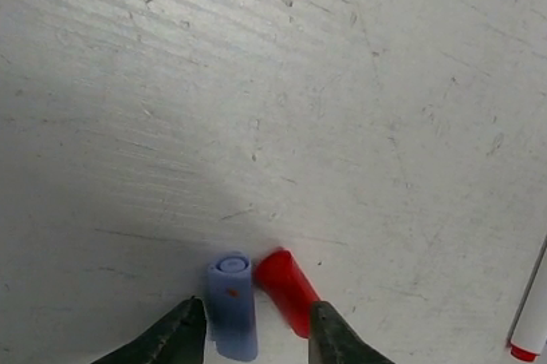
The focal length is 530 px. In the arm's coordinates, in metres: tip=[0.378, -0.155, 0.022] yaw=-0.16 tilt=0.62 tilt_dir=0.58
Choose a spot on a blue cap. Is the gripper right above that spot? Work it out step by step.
Blue cap: at (231, 307)
Spot straight below the gripper: (254, 311)
Gap right in the picture ~ -0.007 m
Gap up in the picture ~ 0.004 m
Picture right, in the arm's axes = (cos(yaw), sin(yaw)) = (cos(-0.16), sin(-0.16)) = (0.987, -0.159)
Picture up, in the arm's axes = (-sin(yaw), cos(yaw)) = (0.159, 0.987)
Move = gap right * picture right + gap up * picture up = -0.007 * (0.987, -0.159) + 0.004 * (0.159, 0.987) = (-0.006, 0.005) m
Target = tip + move = (0.378, -0.155) + (-0.006, 0.005) = (0.372, -0.150) m
Distance to move = sqrt((-0.006)**2 + 0.005**2) = 0.008 m
Lined up (within 0.02 m)? 0.008 < 0.02, so yes
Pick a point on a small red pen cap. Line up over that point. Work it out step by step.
Small red pen cap: at (278, 275)
Spot straight below the gripper: (254, 311)
Gap right in the picture ~ 0.009 m
Gap up in the picture ~ 0.009 m
Picture right, in the arm's axes = (cos(yaw), sin(yaw)) = (cos(-0.16), sin(-0.16)) = (0.987, -0.159)
Picture up, in the arm's axes = (-sin(yaw), cos(yaw)) = (0.159, 0.987)
Move = gap right * picture right + gap up * picture up = 0.009 * (0.987, -0.159) + 0.009 * (0.159, 0.987) = (0.010, 0.007) m
Target = tip + move = (0.378, -0.155) + (0.010, 0.007) = (0.388, -0.148) m
Distance to move = sqrt(0.010**2 + 0.007**2) = 0.012 m
Lined up before the move (within 0.02 m)? 0.012 < 0.02, so yes
